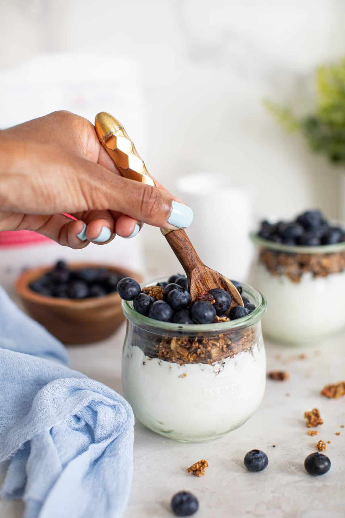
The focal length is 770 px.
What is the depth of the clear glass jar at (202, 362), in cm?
36.8
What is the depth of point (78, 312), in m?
0.49
